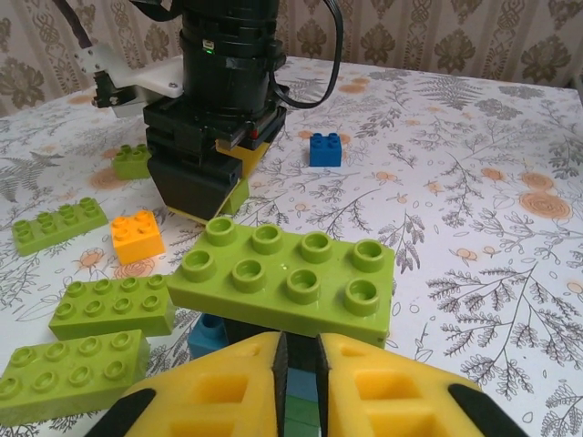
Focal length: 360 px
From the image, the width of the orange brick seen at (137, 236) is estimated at 31 mm.
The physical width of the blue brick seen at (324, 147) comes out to 30 mm.
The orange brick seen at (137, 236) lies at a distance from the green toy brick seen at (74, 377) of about 105 mm.
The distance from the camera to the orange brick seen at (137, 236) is 251 mm.
